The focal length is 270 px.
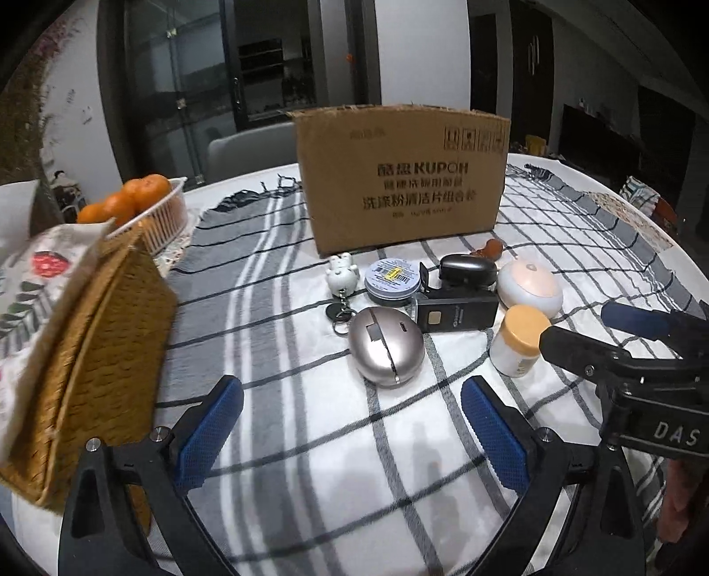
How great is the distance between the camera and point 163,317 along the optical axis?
8.43 inches

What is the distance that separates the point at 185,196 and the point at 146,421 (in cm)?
59.9

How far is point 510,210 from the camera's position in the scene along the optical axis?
1.197ft

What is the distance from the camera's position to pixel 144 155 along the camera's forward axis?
1.099 meters

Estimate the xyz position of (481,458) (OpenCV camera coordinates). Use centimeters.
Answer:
(7.9, 9.6, 13.2)

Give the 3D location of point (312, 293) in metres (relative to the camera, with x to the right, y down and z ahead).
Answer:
(-0.036, -0.007, 0.250)

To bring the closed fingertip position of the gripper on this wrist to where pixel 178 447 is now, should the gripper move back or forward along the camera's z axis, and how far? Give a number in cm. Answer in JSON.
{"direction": "back", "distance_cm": 6.8}

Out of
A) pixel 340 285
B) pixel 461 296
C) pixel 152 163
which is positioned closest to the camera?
pixel 461 296

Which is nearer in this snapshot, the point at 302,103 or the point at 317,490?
the point at 317,490

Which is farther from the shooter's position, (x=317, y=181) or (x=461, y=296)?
(x=317, y=181)

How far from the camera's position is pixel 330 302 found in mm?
239

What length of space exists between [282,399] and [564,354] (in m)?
0.170

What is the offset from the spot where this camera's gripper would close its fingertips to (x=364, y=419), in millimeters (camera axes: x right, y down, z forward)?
(9, 40, 31)

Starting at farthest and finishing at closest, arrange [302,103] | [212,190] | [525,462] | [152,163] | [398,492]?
[302,103]
[152,163]
[212,190]
[398,492]
[525,462]

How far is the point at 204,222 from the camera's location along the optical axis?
0.385 metres

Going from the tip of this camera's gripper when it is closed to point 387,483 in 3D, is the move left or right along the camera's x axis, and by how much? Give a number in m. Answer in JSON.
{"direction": "right", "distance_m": 0.021}

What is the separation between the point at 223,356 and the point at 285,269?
0.382 feet

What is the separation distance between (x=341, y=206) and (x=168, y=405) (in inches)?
9.32

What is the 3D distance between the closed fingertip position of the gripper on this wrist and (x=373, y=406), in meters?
0.051

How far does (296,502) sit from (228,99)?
1.652 m

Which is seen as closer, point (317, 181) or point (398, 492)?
point (398, 492)

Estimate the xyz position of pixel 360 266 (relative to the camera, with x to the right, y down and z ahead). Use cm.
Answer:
(0.9, -3.5, 27.5)

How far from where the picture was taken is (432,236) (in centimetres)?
30.1

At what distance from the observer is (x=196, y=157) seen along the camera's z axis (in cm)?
122.9

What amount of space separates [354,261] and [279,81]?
11.938 ft

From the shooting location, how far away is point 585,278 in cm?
24.1

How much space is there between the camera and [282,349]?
0.206 m
